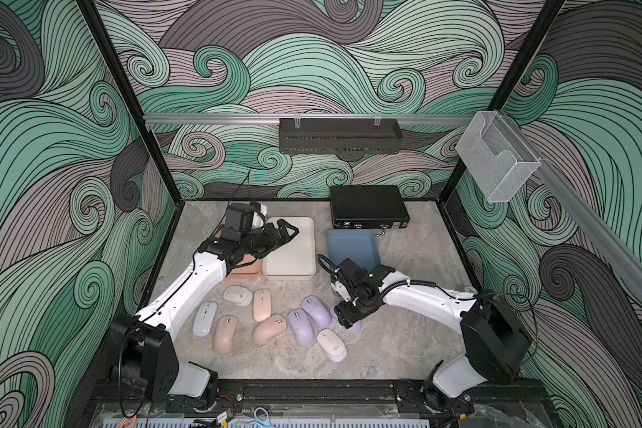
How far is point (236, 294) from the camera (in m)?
0.916
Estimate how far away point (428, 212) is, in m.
1.199
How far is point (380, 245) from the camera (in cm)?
108.2
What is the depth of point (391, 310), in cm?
91.4
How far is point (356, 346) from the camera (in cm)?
84.7
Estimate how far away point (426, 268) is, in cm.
101.5
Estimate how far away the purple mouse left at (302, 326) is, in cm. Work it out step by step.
Edges: (295, 308), (308, 345)
Real span ≈ 11.4 cm
Span in pixels = √((308 − 295)² + (345 − 308)²) = 39 px
Focal length ≈ 280 px
Depth = focal length × real span ÷ span in pixels = 280 × 11.4 ÷ 39 = 81.8 cm
